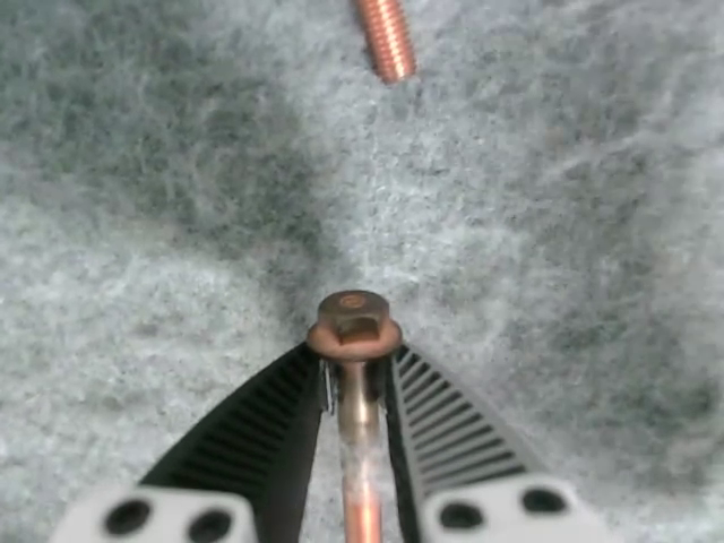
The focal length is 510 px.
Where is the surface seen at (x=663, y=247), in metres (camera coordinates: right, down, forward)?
(0.079, -0.006, 0.135)

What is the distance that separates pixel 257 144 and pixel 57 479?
0.435ft

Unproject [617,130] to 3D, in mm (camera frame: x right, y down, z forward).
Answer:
(62, -34, 124)

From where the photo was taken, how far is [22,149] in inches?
5.06

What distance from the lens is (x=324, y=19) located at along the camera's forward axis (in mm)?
116

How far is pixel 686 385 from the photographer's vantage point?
0.494 ft

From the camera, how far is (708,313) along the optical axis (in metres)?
0.14

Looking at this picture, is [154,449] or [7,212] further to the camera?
[154,449]

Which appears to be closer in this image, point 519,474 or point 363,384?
point 519,474

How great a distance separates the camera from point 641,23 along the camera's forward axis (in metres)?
0.12

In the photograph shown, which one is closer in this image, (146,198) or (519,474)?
(519,474)

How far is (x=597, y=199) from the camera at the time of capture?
13.0 centimetres

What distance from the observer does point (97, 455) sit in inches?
6.51

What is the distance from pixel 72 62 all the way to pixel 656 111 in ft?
0.46

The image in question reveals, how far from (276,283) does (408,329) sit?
0.04m

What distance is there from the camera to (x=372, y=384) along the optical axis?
0.12 m

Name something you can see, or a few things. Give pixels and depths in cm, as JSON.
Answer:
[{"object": "copper bolt", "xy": [355, 339], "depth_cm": 11.4}]

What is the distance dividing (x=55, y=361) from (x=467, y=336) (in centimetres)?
12.1
